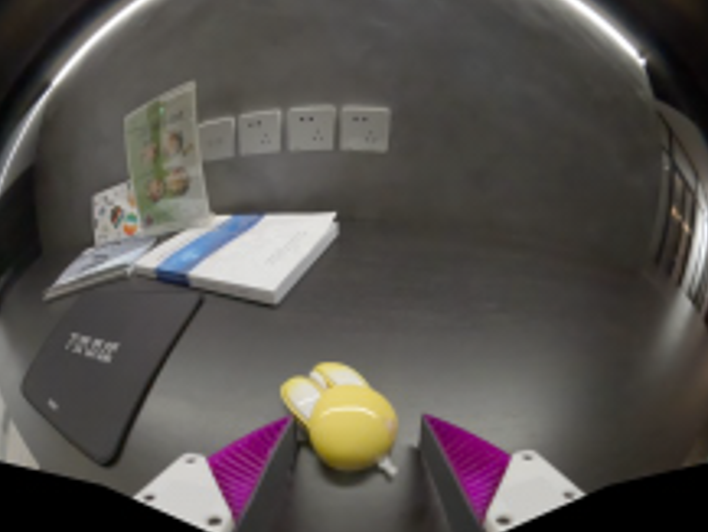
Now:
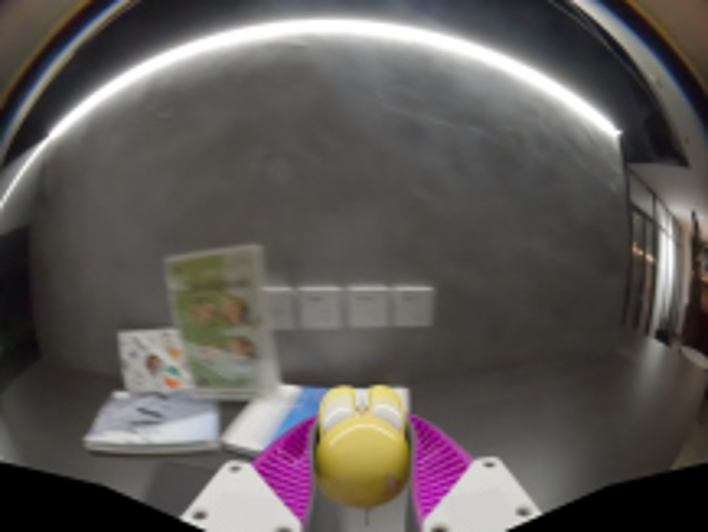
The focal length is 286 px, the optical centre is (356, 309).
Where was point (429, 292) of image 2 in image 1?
[383, 113]
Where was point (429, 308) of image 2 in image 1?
[383, 131]
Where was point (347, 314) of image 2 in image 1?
[288, 137]
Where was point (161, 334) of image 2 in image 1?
[124, 187]
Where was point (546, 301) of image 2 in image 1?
[550, 162]
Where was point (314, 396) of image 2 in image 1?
[240, 222]
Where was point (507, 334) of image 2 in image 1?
[495, 185]
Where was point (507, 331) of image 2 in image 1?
[495, 181]
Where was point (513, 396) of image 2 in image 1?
[491, 257]
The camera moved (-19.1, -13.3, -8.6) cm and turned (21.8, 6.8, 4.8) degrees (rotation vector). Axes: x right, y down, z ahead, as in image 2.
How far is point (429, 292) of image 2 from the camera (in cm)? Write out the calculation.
Same point in image 1: (383, 113)
Lens distortion: too large to triangulate
Depth ≈ 62.2 cm
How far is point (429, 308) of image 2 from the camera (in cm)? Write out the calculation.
Same point in image 1: (383, 131)
Lens distortion: too large to triangulate
Depth ≈ 63.3 cm
